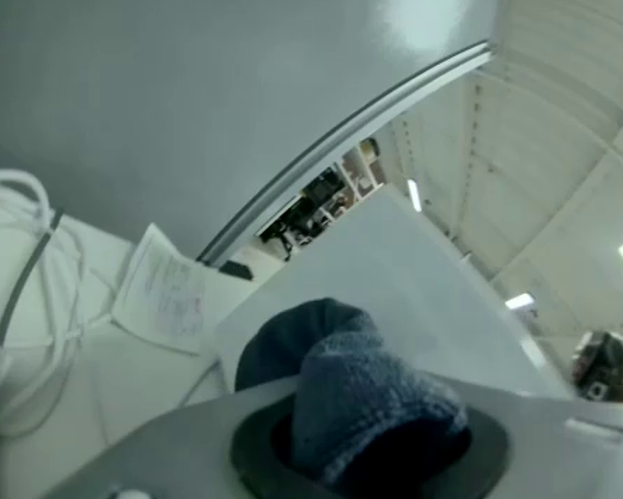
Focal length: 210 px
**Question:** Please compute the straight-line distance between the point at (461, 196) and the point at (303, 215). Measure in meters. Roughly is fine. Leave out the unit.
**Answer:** 2.64

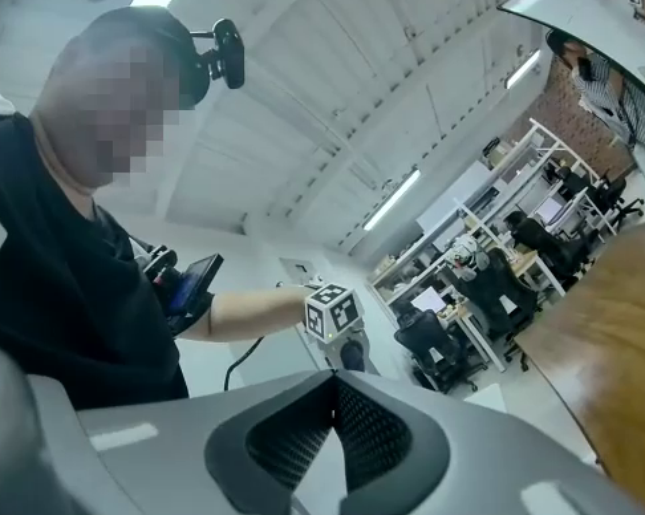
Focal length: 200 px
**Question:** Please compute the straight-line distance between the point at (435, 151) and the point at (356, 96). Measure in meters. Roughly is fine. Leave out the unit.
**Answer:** 1.92

